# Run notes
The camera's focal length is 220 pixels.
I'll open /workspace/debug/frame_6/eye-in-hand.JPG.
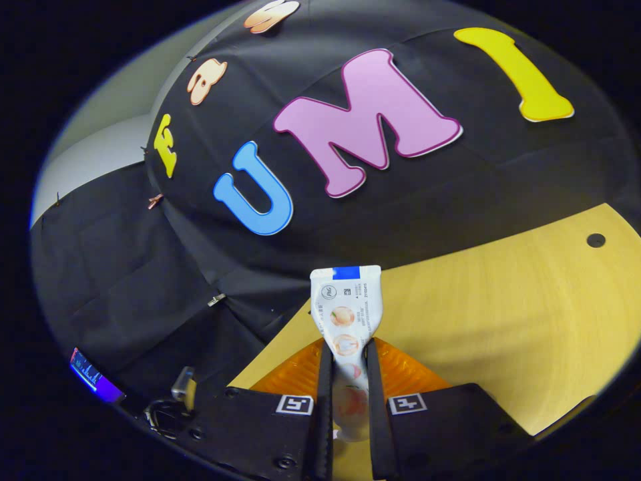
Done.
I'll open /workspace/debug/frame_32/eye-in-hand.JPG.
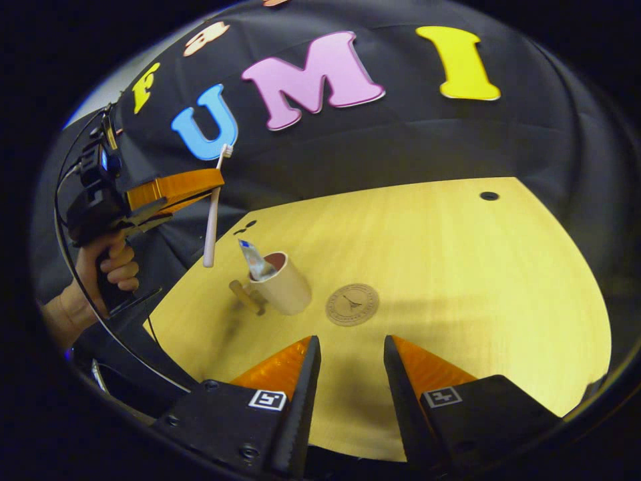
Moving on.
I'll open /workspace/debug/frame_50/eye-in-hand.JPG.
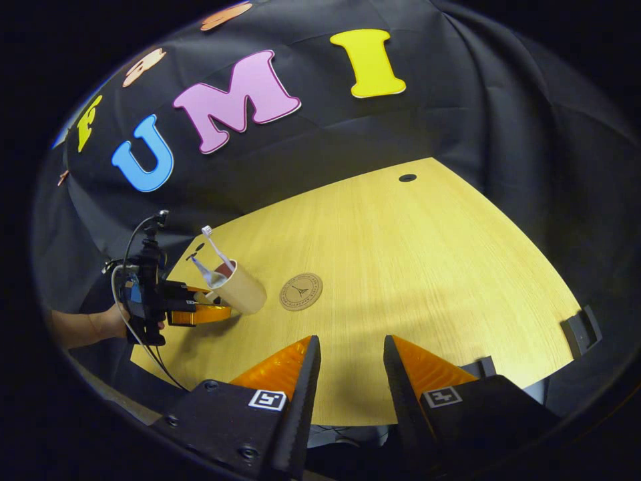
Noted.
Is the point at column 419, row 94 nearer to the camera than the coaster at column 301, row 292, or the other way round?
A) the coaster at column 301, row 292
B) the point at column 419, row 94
A) the coaster at column 301, row 292

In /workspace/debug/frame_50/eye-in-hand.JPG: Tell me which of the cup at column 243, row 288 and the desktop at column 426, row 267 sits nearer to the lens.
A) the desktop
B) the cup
A) the desktop

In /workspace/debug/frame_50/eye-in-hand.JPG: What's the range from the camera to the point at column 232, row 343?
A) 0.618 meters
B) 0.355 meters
B) 0.355 meters

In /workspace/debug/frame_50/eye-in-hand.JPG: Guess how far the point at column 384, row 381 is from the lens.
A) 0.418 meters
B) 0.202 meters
B) 0.202 meters

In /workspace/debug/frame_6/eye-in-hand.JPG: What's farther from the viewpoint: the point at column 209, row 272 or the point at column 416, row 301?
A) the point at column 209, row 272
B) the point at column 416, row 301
A) the point at column 209, row 272

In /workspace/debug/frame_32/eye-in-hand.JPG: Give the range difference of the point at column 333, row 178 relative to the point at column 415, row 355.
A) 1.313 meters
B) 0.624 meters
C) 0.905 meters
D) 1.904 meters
B) 0.624 meters

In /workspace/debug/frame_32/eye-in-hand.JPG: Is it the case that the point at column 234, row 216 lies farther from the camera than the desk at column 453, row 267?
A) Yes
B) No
A) Yes

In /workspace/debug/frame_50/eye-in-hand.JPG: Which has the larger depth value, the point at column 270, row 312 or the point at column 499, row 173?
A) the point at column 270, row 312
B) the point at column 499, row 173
B) the point at column 499, row 173

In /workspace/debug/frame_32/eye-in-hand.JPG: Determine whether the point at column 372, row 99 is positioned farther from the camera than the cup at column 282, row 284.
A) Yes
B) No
A) Yes

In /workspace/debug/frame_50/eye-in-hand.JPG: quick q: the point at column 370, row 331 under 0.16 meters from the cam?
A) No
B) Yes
A) No

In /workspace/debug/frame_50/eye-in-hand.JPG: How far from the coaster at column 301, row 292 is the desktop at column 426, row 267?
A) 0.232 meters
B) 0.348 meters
A) 0.232 meters

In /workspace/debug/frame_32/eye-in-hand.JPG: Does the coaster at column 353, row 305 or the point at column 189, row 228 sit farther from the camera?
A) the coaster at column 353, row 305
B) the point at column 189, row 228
B) the point at column 189, row 228

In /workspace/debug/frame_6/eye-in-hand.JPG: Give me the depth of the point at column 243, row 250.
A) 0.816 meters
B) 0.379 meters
A) 0.816 meters

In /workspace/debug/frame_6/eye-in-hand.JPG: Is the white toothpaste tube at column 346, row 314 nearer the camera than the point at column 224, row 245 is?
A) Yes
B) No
A) Yes

